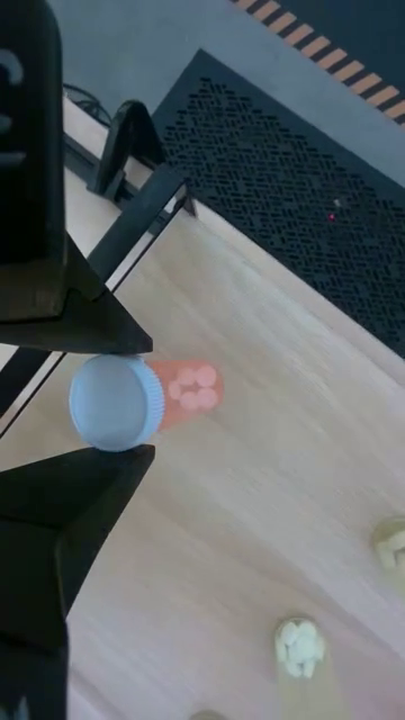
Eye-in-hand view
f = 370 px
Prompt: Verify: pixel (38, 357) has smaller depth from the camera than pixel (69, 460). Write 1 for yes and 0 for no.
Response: 0

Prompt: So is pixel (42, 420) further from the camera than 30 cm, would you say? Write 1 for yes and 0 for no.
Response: 0

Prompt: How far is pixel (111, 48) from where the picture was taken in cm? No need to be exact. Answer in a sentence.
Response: From the lens, pixel (111, 48) is about 103 cm away.

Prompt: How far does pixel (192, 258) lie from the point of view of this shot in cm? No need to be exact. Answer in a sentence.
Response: In this image, the depth of pixel (192, 258) is roughly 16 cm.

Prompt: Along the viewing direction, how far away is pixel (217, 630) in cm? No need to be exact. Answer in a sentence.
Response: The z-distance from the camera to pixel (217, 630) is 16 cm.

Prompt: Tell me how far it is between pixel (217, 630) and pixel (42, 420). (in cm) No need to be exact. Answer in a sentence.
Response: The vector from pixel (217, 630) to pixel (42, 420) has a length of 12 cm.

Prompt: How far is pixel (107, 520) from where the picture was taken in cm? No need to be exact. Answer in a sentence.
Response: Pixel (107, 520) appears at a camera distance of 7 cm.

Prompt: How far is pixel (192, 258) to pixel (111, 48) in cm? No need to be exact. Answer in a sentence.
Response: A string stretched from pixel (192, 258) to pixel (111, 48) would measure 125 cm.

